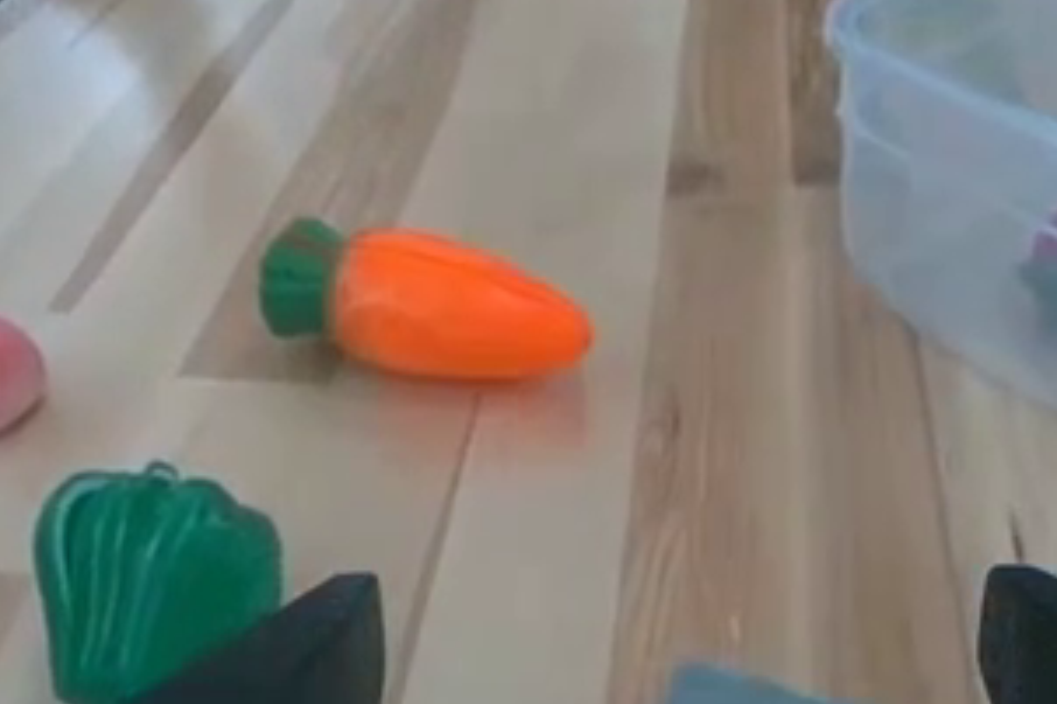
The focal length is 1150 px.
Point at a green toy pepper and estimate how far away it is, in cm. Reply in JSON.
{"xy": [159, 555], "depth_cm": 22.8}
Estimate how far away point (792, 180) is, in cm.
39.2
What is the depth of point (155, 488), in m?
0.239
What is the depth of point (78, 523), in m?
0.234
